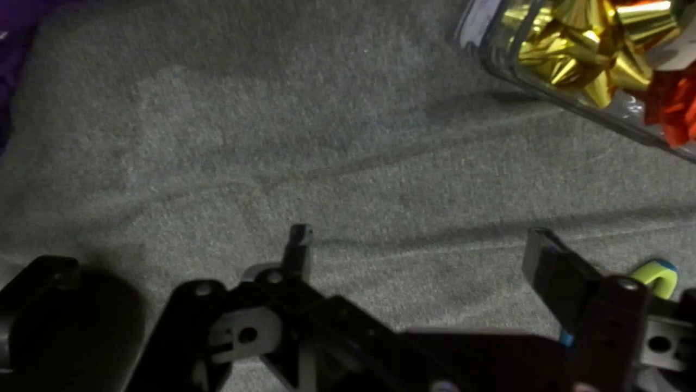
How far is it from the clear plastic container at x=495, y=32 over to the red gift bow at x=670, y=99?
6.7 cm
